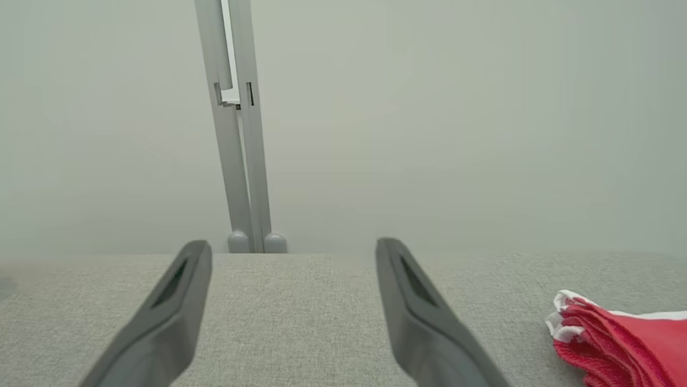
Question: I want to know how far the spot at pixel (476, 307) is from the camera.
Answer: About 35 cm

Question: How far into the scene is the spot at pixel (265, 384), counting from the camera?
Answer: About 26 cm

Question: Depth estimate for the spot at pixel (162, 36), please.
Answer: About 62 cm

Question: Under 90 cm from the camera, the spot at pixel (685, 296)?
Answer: Yes

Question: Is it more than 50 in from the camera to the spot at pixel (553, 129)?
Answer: No

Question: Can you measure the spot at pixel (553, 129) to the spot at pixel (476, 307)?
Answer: About 43 cm

